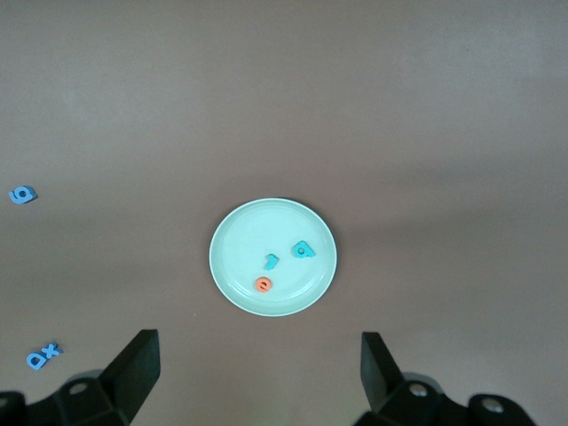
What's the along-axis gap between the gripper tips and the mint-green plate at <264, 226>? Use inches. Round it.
15 inches
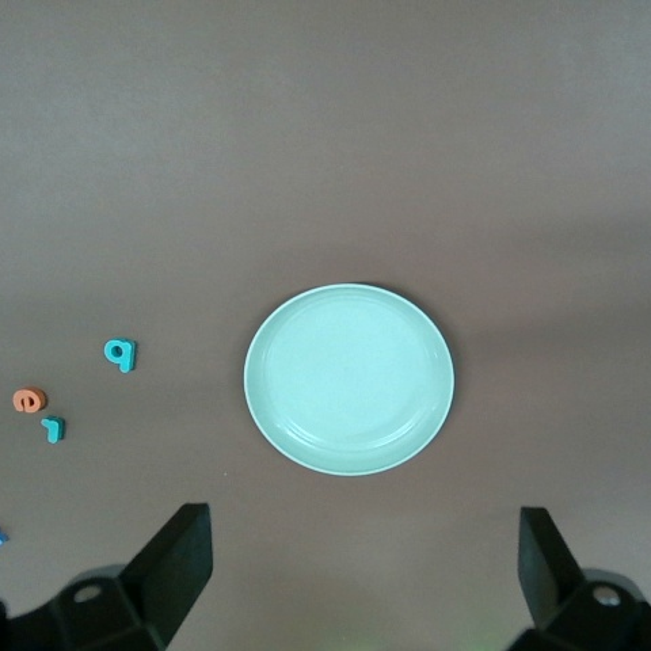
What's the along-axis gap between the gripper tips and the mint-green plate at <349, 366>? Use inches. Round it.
14 inches
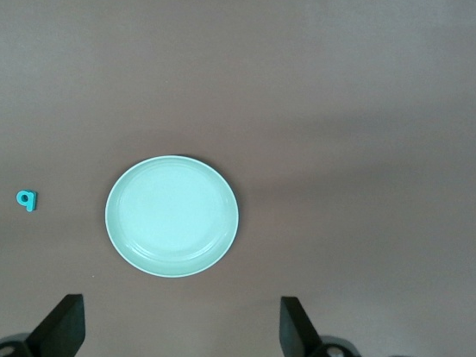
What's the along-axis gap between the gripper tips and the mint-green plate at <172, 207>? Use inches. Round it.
14 inches
